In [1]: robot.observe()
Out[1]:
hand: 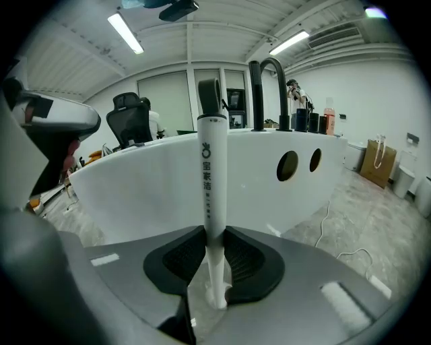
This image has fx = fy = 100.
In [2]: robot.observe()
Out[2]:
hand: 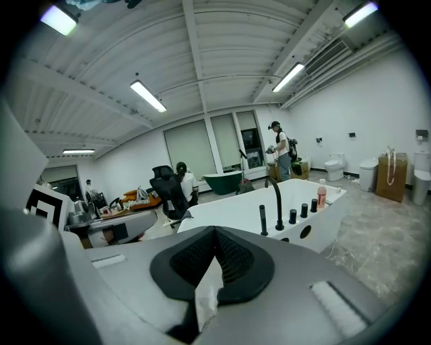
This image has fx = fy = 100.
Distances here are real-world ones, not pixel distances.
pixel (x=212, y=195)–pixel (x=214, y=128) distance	2251 mm.
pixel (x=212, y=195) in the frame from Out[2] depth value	3068 mm.
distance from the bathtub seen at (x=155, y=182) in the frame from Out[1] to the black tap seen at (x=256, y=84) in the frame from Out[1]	328 mm.
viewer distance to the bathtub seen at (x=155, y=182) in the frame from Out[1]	200 mm.
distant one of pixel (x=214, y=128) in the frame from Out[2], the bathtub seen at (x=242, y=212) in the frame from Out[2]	Pixel (x=214, y=128) in the frame from Out[2].
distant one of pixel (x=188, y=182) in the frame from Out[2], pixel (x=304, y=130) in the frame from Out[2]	Pixel (x=304, y=130) in the frame from Out[2].
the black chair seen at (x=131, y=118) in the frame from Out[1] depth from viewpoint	784 mm.
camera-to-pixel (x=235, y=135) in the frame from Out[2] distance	3334 mm.
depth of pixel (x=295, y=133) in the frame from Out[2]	3066 mm.
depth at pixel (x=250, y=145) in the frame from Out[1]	222 mm.
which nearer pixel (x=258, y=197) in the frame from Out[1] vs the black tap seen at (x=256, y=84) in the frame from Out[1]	The black tap seen at (x=256, y=84) in the frame from Out[1].
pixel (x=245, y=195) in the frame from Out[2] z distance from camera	1131 mm.
